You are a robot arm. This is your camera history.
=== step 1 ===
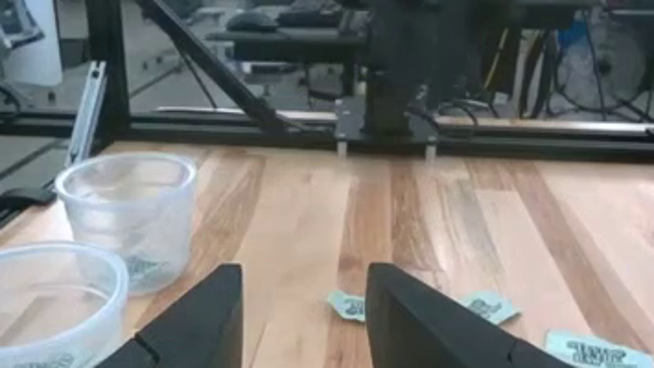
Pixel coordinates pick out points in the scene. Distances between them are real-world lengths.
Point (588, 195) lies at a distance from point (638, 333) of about 24.9 centimetres.
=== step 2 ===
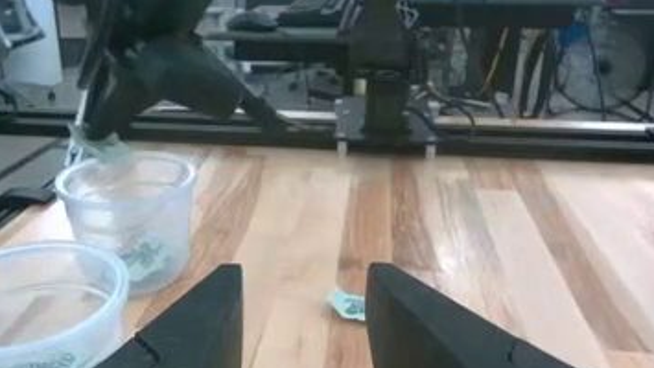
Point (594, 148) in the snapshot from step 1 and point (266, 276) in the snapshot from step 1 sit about 48.1 centimetres from each other.
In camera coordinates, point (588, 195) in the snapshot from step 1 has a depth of 65.5 centimetres.
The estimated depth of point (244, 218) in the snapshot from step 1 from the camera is 57.6 centimetres.
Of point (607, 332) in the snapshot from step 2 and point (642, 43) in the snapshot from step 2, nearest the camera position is point (607, 332) in the snapshot from step 2.
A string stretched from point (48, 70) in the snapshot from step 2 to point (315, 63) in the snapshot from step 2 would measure 307.6 centimetres.
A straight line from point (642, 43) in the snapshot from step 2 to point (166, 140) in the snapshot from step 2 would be 384.4 centimetres long.
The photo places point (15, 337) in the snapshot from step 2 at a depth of 32.9 centimetres.
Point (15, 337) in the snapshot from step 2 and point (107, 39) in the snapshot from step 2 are 19.2 centimetres apart.
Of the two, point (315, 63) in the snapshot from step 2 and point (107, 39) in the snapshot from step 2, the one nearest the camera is point (107, 39) in the snapshot from step 2.
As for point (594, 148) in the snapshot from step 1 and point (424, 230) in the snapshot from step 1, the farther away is point (594, 148) in the snapshot from step 1.
